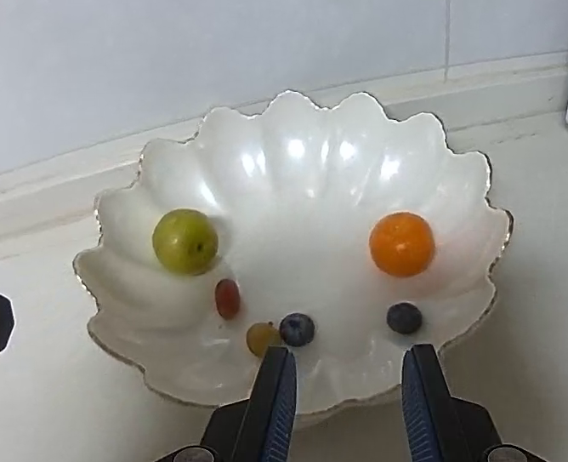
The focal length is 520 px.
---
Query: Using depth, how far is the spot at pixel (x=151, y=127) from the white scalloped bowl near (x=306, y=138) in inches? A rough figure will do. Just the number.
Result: 5
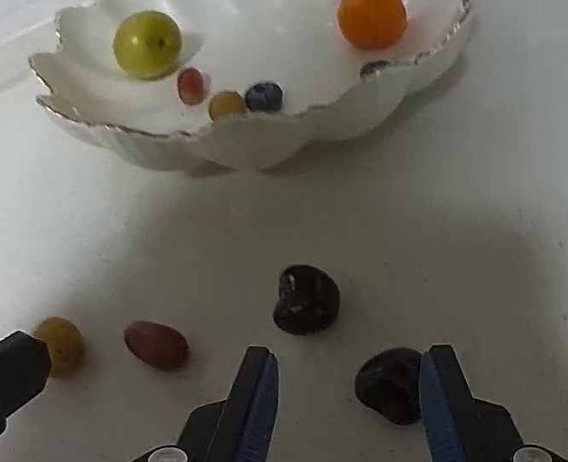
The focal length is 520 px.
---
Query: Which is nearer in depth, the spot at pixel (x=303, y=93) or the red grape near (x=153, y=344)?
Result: red grape near (x=153, y=344)
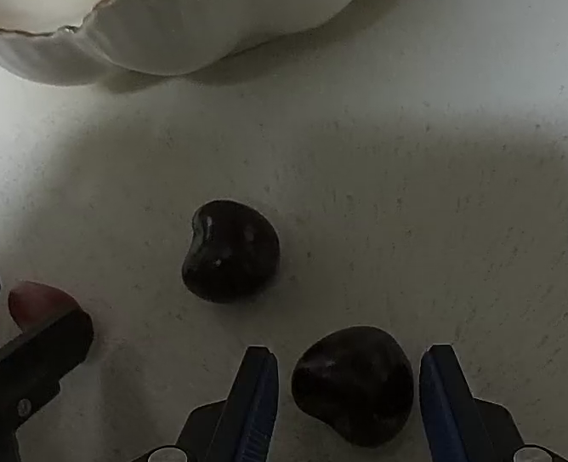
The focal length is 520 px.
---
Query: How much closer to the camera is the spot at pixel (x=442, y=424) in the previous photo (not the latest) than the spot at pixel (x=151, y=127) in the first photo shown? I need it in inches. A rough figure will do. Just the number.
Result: 14
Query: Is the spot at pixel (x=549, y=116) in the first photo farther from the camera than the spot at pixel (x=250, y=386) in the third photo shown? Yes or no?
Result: yes
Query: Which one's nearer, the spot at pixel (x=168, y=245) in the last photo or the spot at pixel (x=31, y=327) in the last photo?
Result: spot at pixel (x=31, y=327) in the last photo
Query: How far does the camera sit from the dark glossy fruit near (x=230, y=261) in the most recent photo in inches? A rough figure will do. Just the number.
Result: 6
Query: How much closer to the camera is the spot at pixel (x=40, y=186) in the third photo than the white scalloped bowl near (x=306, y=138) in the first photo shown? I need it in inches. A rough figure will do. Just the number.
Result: 9
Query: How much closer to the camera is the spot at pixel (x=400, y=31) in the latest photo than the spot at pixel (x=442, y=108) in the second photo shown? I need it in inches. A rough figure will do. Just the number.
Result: 3
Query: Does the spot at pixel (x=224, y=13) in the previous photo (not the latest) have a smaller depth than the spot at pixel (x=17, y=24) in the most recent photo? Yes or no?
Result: no
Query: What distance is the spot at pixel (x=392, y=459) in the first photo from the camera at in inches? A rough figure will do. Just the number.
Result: 11
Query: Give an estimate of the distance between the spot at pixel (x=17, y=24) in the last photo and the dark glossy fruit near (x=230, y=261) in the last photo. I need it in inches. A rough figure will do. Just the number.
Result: 8
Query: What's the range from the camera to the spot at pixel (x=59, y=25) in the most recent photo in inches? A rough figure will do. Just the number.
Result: 10
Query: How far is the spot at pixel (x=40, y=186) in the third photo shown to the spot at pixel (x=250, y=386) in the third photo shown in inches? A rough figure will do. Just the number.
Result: 6
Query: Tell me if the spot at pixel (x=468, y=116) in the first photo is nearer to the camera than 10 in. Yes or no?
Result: no
